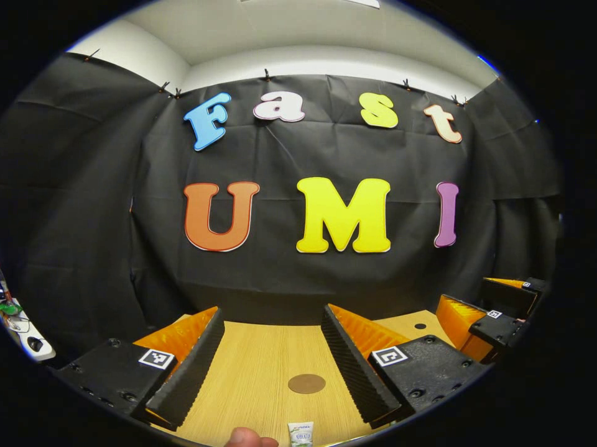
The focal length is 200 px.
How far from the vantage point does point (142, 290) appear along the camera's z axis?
58.7 cm

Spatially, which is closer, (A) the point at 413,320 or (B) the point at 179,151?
(A) the point at 413,320

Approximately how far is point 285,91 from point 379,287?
38.96 inches

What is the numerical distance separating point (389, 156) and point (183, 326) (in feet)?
2.716

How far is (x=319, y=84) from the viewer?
70.1 cm

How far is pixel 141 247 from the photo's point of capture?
616mm

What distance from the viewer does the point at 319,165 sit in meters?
0.674

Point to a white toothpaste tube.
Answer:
(300, 433)

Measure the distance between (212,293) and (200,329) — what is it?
63.1cm

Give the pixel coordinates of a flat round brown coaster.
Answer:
[306, 384]

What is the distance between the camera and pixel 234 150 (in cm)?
69.5

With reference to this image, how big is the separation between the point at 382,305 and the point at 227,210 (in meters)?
0.712

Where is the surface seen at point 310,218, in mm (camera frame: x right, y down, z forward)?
(39, -18, 663)

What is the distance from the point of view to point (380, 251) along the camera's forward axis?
2.209ft

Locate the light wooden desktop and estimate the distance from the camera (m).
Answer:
(251, 372), 0.348 m

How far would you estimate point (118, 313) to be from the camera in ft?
1.493

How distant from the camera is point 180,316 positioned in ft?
2.220

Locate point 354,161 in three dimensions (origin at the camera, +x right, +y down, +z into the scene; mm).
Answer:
(210, -258, 678)
